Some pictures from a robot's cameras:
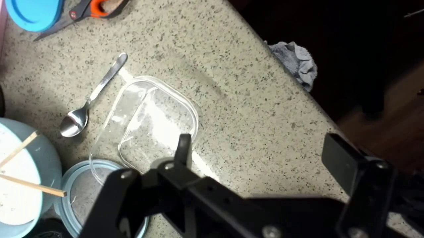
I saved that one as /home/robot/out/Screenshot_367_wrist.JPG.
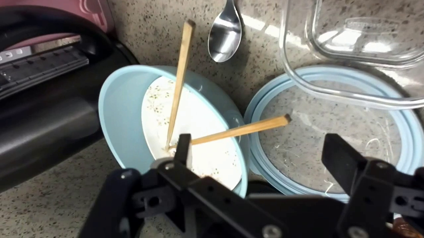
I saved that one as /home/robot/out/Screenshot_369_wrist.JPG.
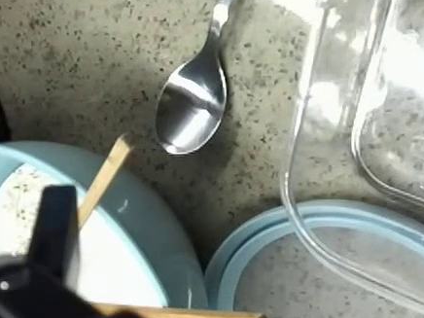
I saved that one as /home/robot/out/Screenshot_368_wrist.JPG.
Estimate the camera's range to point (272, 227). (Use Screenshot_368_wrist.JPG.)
15.9 inches

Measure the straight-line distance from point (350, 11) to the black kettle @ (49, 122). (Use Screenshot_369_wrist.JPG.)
13.6 inches

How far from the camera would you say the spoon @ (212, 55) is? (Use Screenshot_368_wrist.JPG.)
15.3 inches

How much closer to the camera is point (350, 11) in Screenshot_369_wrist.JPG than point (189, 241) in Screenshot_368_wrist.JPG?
7.7 inches

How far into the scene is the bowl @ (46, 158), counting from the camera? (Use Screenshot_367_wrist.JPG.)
15.5 inches

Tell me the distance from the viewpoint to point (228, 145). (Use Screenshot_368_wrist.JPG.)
16.2 inches

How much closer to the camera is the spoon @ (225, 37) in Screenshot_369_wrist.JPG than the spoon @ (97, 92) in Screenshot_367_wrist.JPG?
6.3 inches

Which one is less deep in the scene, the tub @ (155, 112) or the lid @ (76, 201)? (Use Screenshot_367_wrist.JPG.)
The tub

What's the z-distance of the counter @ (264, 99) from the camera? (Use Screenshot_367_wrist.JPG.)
14.6 inches

